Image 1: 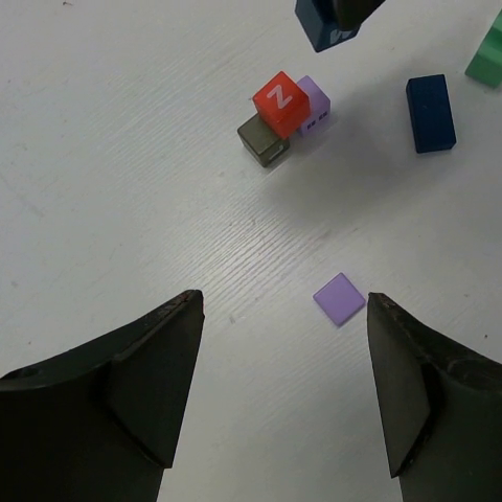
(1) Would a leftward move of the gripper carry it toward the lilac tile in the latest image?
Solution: Nope
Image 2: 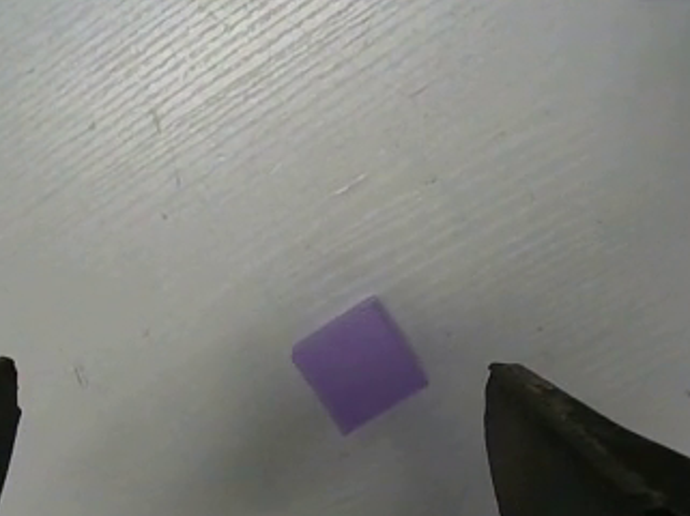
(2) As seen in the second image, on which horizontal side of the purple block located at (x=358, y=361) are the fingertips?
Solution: Left
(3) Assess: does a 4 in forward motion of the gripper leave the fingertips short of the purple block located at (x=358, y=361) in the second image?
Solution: Nope
